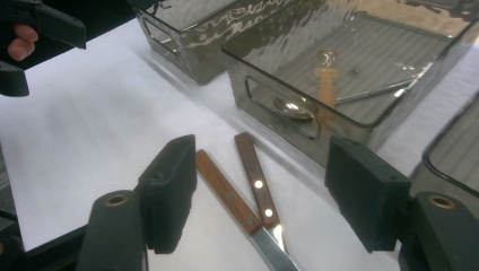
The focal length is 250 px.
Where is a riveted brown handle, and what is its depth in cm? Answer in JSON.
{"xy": [245, 217], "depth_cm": 19.5}
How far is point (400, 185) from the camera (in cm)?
6.6
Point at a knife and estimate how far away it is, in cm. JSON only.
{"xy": [270, 217], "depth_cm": 19.3}
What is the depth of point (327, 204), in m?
0.20
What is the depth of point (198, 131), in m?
0.27
